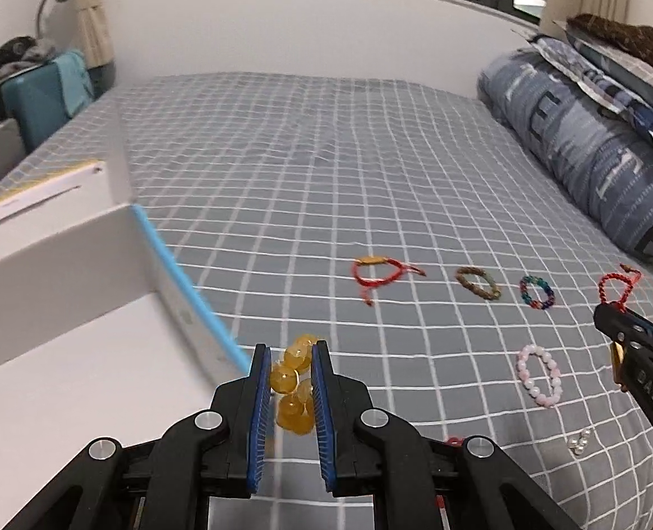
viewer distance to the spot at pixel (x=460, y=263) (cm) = 45.8
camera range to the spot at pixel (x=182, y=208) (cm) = 50.4
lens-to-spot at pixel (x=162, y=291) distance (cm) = 32.0
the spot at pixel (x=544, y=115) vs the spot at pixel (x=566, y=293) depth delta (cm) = 32.4
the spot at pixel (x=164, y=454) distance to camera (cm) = 5.8
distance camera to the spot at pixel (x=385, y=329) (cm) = 35.5
